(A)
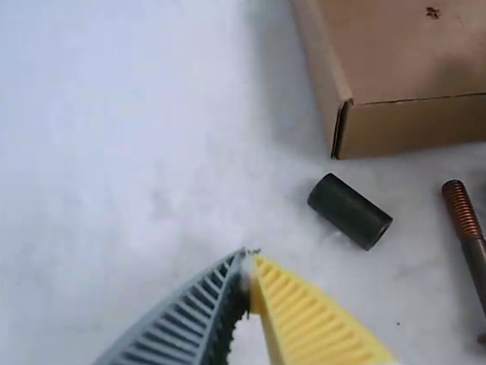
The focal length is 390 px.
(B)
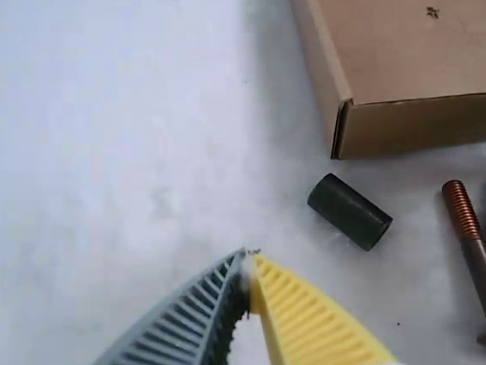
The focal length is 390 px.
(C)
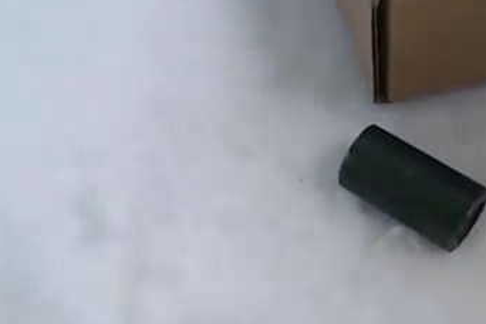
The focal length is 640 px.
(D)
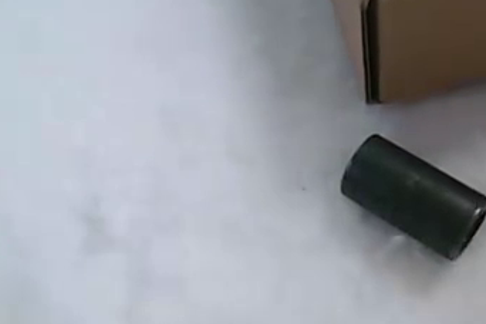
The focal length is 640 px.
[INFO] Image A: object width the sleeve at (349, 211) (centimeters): 2
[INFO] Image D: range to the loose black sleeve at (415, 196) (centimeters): 16
